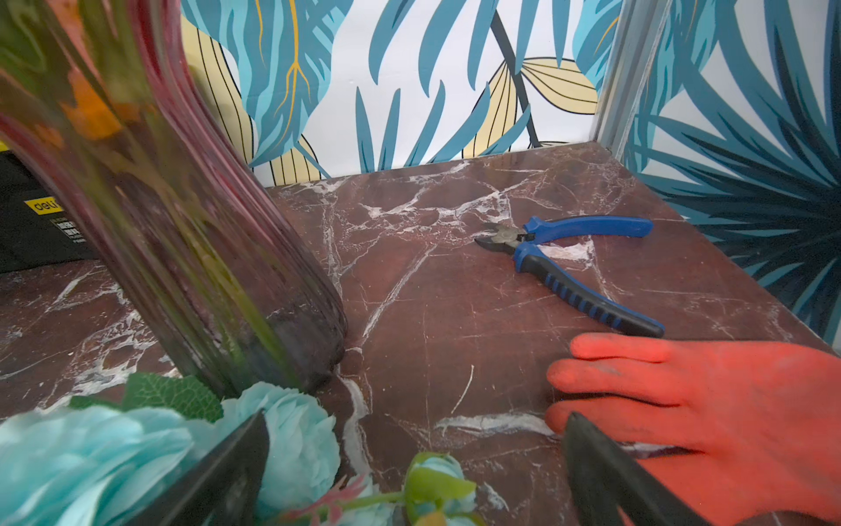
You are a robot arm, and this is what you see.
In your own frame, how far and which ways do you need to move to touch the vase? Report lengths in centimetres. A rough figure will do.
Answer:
11 cm left; 8 cm up; 5 cm forward
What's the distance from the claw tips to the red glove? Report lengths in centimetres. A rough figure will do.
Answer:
19 cm
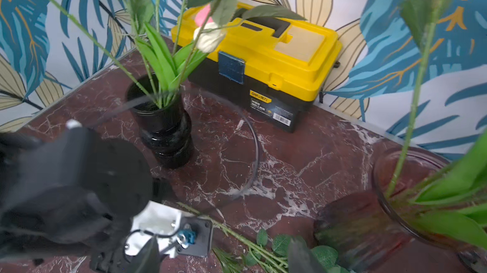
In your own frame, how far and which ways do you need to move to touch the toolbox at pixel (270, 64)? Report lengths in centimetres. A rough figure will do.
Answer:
9 cm right; 1 cm up; 35 cm forward
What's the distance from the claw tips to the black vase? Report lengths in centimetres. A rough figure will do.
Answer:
29 cm
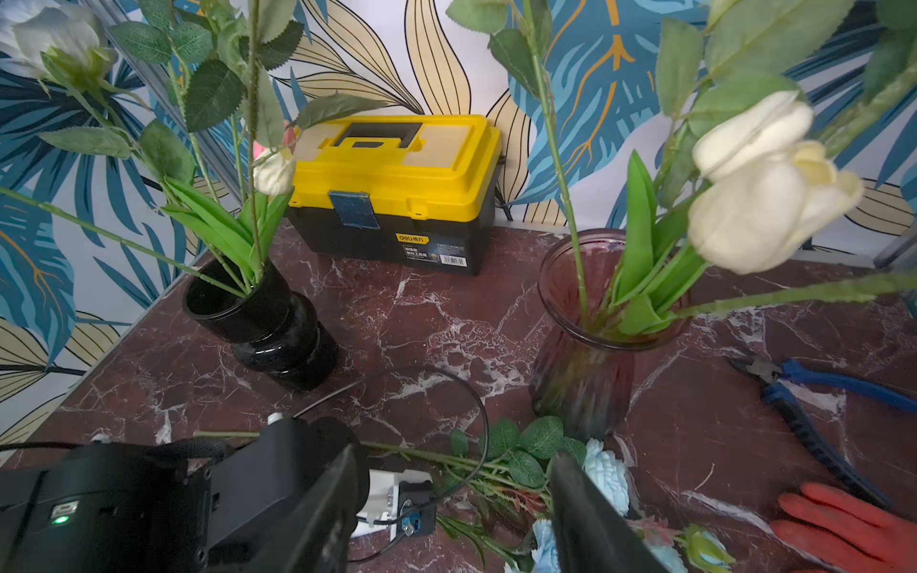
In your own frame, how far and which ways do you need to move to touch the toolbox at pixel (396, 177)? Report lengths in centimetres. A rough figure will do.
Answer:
7 cm left; 1 cm up; 37 cm forward
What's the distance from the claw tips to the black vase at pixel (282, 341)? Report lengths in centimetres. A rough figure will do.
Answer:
35 cm
